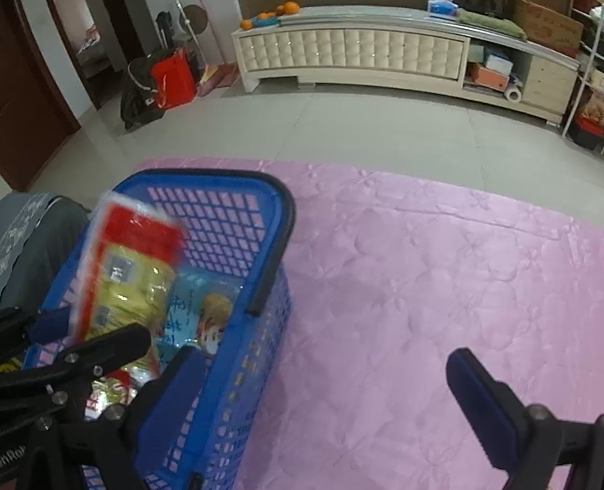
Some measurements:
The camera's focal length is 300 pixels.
| Euclidean distance the spot at pixel (x=422, y=357) to the spot at pixel (x=454, y=281) (inches) | 2.8 |
| range the spot at pixel (x=378, y=177) to the spot at pixel (x=508, y=110) (inches) | 48.1 |
| direct distance the spot at pixel (x=308, y=125)–the spot at pixel (x=267, y=446) (inches) | 41.0 |
